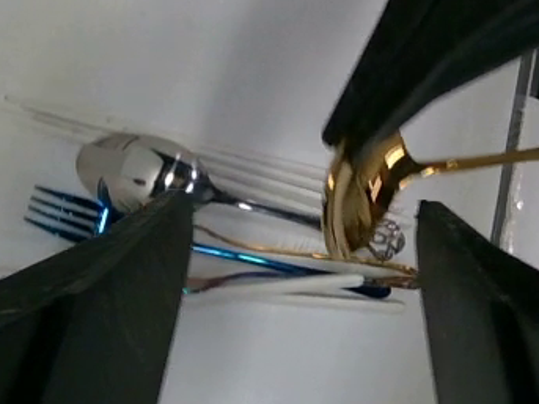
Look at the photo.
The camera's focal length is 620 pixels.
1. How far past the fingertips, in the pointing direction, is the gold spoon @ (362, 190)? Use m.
0.013 metres.
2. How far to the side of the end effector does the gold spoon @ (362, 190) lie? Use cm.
1.6 centimetres to the right.
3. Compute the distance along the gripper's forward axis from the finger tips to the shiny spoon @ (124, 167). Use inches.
4.5 inches.
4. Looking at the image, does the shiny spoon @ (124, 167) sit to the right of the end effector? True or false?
False.
